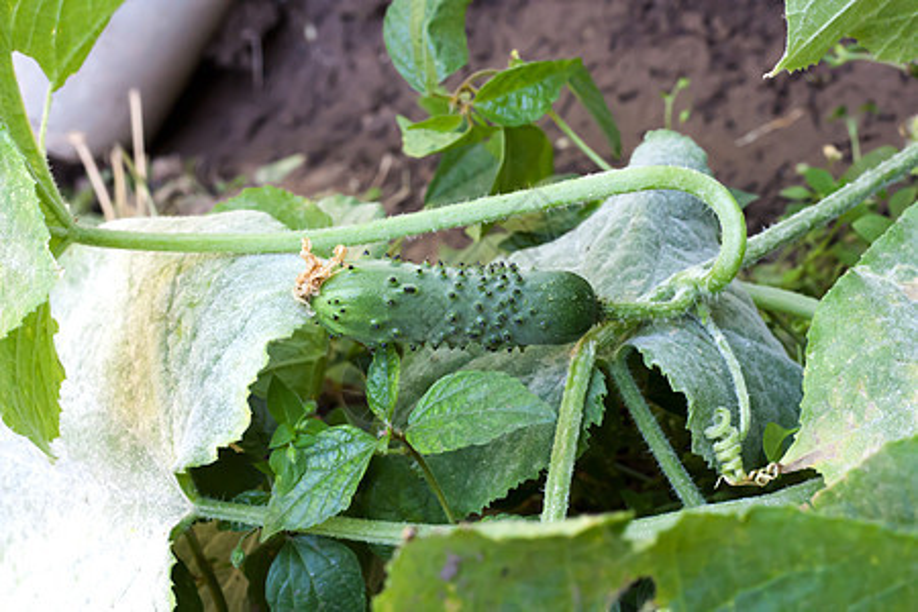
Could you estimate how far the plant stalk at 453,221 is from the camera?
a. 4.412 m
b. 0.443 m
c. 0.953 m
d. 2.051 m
b

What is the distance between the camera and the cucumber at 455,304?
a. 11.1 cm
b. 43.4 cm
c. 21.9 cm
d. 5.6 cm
b

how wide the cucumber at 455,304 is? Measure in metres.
0.024 m.

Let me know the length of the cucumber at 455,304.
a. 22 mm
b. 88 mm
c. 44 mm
b

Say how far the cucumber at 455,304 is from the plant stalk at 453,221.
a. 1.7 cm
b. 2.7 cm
b

